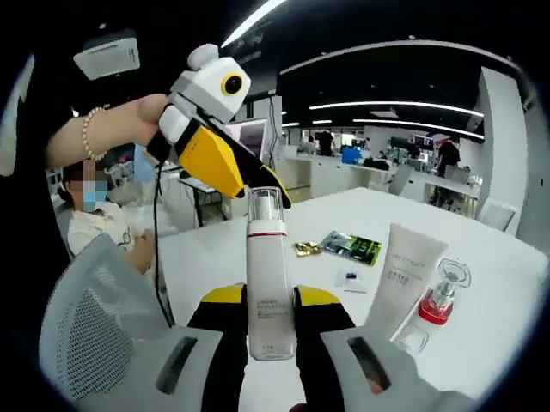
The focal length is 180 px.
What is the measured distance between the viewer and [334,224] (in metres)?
0.587

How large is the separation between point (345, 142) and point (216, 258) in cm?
578.7

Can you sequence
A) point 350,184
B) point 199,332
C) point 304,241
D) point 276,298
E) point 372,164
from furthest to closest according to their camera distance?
1. point 350,184
2. point 372,164
3. point 304,241
4. point 276,298
5. point 199,332

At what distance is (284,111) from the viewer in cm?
515.5

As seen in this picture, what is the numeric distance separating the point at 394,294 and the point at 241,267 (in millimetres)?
319

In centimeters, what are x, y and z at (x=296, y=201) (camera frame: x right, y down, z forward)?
(45.7, -10.0, 332.7)

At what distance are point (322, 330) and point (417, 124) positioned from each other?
259.16 inches

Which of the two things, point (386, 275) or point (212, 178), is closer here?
point (212, 178)

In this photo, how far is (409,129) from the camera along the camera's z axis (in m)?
4.226

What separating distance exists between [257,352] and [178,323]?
0.769ft

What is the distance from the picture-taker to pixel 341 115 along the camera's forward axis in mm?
5062

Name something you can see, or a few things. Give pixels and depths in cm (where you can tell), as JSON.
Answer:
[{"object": "white tube", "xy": [402, 275], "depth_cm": 12.7}, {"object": "clear cap", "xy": [265, 204]}, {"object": "red-capped clear bottle", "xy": [434, 311]}]

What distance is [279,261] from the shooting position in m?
0.110

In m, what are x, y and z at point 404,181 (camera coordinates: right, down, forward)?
(1.458, -0.278, 1.607)

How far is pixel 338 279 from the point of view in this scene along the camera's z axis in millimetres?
333

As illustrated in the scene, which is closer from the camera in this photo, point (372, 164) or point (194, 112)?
point (194, 112)

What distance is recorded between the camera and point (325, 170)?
289.7 centimetres

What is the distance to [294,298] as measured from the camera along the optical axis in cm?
10.1
